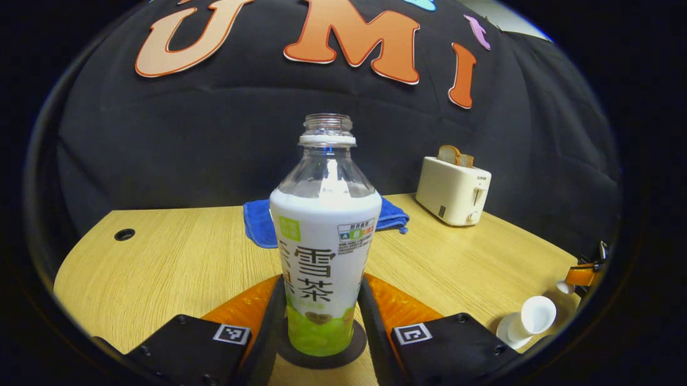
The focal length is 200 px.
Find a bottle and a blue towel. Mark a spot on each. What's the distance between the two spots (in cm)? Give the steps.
Bottle: pixel (324, 198), depth: about 8.5 cm
Blue towel: pixel (260, 232), depth: about 34.7 cm
Offset in the image plane: about 13.4 cm
Depth offset = 34.7 - 8.5 = 26.2 cm
Total distance = sqrt(offset in the image plane^2 + depth offset^2) = sqrt(13.4^2 + 26.2^2) = 29.4 cm
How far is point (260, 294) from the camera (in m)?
0.109
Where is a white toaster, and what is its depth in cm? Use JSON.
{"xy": [452, 185], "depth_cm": 38.3}
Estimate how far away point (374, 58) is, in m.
0.367
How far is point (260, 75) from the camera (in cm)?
33.3
